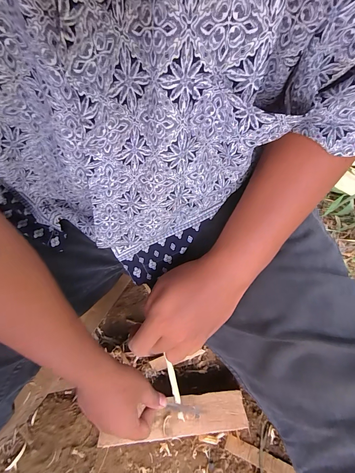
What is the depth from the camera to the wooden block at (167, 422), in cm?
42.0
